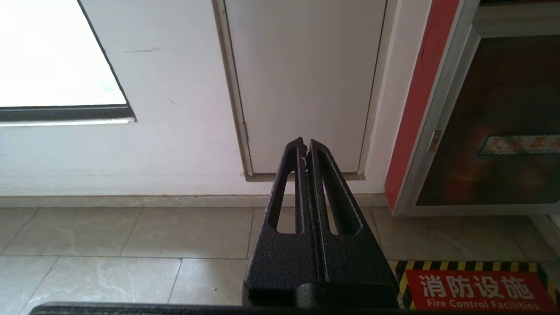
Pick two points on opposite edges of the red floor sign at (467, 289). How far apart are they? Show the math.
Actual size ≈ 52.0 cm
Endpoints: (408, 289), (547, 291)
Size in the image = sqrt((547 - 408)^2 + (291 - 289)^2) = 139 px
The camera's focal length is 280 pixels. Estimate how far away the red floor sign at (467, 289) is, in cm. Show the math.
Distance from the camera = focal length * actual size / size in the image = 280 * 52.0 / 139 = 104.7 cm
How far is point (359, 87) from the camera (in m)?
1.065
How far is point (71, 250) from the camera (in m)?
1.377
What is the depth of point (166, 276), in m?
1.243
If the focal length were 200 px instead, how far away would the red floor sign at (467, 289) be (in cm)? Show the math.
Distance from the camera = focal length * actual size / size in the image = 200 * 52.0 / 139 = 74.8 cm
